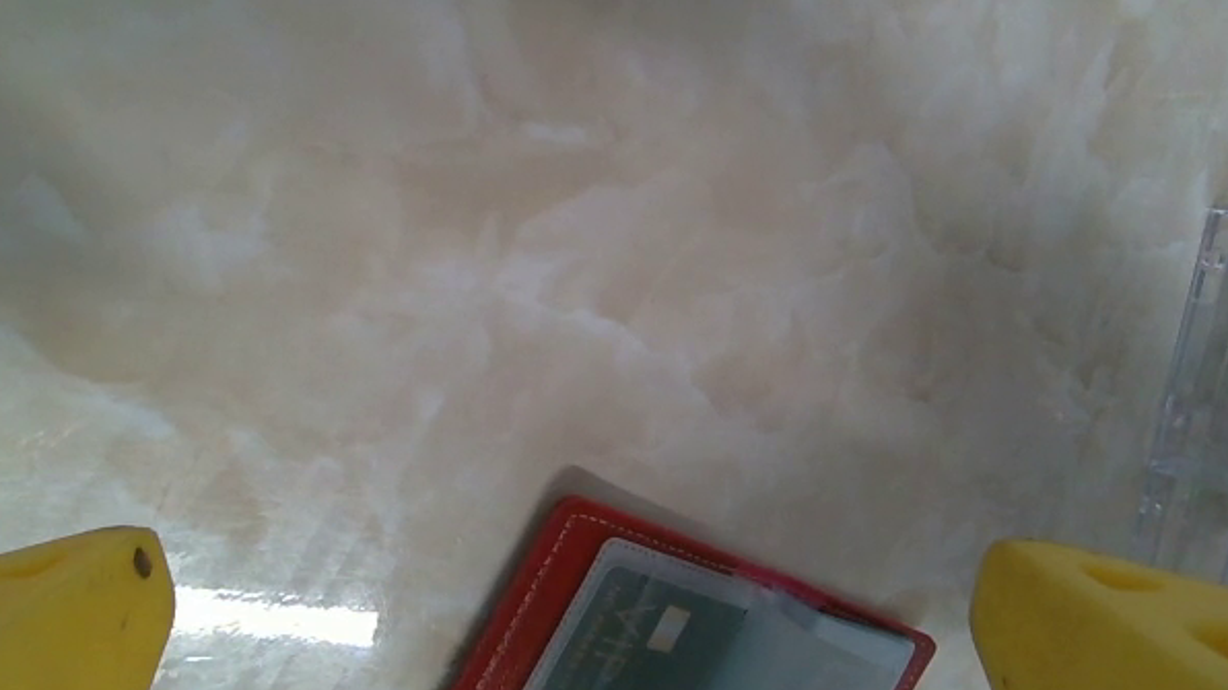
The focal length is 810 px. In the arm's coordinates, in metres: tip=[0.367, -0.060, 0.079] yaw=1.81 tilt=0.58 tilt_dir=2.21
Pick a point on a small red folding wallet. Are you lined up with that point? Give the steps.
Small red folding wallet: pixel (635, 643)
Going straight down, the gripper lands at: (385, 393)
Error right in the image ≈ 0.055 m
Error up in the image ≈ -0.072 m
Image right, in the arm's axes = (cos(yaw), sin(yaw)) = (cos(1.81), sin(1.81)) = (-0.237, 0.972)
Image up, in the arm's axes = (-sin(yaw), cos(yaw)) = (-0.972, -0.237)
Move = error right × image right + error up × image up = 0.055 × (-0.237, 0.972) + (-0.072) × (-0.972, -0.237) = (0.057, 0.071) m
Goal = tip + move = (0.367, -0.060) + (0.057, 0.071) = (0.424, 0.011) m
Distance to move = √(0.057² + 0.071²) = 0.091 m
Lined up (within 0.02 m)? 0.091 ≥ 0.02, so no
